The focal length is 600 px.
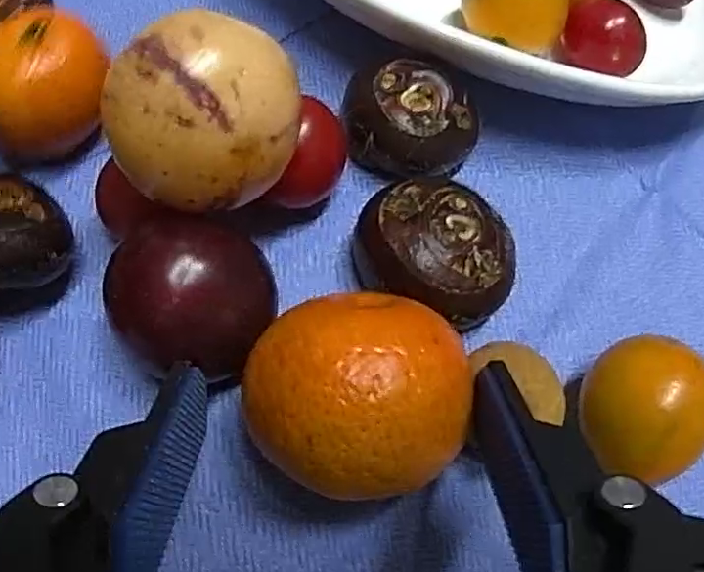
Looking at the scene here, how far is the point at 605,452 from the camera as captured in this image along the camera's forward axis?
0.131 metres

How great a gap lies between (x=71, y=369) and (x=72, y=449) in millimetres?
21

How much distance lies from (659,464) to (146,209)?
13.8 cm

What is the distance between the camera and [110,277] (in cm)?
12.7

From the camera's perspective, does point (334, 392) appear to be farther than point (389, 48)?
No

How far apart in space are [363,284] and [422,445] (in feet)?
0.201

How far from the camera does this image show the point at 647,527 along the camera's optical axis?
0.066 meters

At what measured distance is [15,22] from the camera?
0.454ft

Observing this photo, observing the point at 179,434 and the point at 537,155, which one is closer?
the point at 179,434

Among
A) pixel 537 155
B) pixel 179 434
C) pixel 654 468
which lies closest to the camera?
pixel 179 434

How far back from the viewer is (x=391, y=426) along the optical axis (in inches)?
3.95

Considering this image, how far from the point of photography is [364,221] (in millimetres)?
151

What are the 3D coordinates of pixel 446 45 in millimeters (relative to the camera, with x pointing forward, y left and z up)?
(158, -27, 67)

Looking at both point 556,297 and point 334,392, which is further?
point 556,297

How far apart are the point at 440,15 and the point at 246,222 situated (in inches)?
4.21

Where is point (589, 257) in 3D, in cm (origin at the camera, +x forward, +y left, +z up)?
(17.5, -7.3, 0.8)

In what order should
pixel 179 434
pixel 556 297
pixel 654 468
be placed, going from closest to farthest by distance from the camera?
pixel 179 434, pixel 654 468, pixel 556 297

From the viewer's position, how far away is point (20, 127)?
140mm

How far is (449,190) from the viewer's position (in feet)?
0.503

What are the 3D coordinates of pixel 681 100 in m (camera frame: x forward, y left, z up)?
(0.167, -0.107, 0.058)

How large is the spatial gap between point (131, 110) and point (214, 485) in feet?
0.281

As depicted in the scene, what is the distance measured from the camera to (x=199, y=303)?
0.120 m

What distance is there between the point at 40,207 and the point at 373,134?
0.301ft
